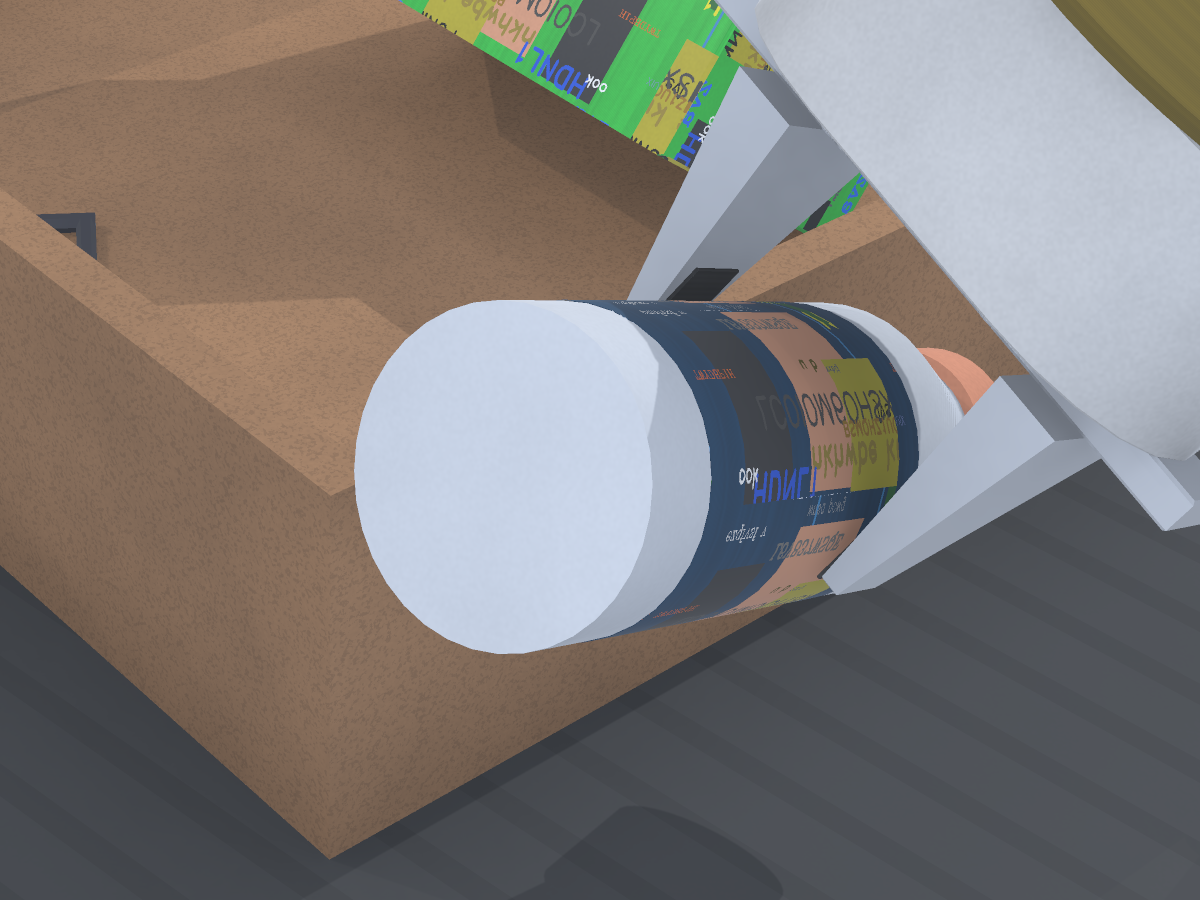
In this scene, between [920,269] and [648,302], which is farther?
[920,269]

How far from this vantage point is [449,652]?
45.7 centimetres

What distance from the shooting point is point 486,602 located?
356mm

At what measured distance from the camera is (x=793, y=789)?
1.580ft

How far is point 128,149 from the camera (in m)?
0.634

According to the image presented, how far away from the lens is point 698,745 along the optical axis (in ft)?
1.605

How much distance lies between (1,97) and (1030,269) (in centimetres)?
35.4

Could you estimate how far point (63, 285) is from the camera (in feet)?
1.503

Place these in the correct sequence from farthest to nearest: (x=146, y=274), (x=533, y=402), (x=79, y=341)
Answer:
(x=146, y=274) > (x=79, y=341) > (x=533, y=402)

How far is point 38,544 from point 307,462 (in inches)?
3.83

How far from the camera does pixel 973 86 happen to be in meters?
0.362

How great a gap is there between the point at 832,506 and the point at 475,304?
63mm

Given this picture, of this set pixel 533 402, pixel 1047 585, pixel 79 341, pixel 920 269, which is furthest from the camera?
pixel 1047 585

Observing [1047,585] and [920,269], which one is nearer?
[920,269]

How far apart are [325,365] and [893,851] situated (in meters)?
0.167

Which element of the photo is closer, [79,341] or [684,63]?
[79,341]

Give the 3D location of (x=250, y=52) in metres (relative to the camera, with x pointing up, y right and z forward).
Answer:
(0.095, -0.084, 0.674)

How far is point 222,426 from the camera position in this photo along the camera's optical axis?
43.4 cm

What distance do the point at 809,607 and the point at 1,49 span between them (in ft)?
0.865

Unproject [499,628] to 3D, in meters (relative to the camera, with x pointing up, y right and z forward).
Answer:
(-0.023, -0.013, 0.355)

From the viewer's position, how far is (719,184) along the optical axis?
1.296 feet

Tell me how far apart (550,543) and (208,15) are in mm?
368

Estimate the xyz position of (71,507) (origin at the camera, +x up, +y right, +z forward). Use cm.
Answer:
(-1.0, -9.1, 48.6)
